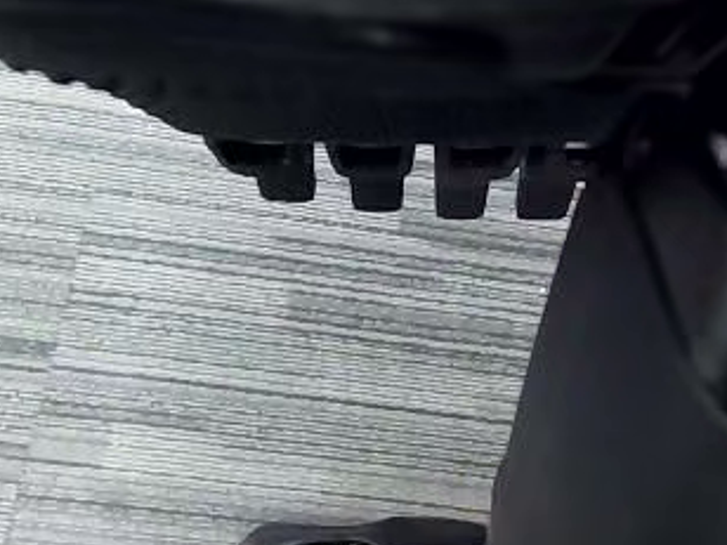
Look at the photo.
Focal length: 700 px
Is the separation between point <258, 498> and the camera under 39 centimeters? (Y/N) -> N
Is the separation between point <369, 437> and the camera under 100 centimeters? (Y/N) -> Y
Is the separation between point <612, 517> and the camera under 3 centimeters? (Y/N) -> N
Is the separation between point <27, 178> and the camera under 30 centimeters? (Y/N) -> N
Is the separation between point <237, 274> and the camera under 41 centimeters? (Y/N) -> N
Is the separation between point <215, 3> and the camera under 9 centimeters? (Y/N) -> Y
